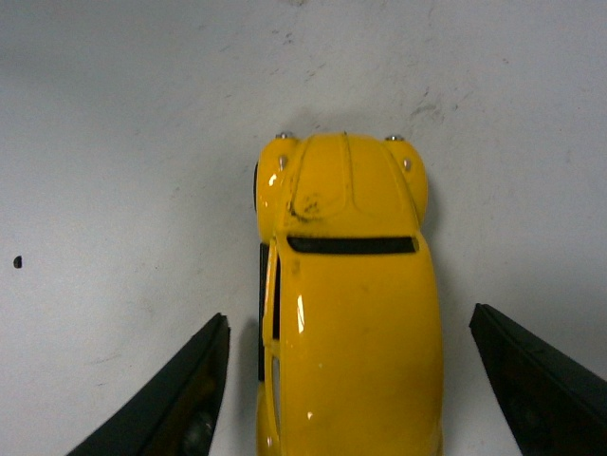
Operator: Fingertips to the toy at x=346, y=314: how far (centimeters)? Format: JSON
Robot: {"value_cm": 1.8}
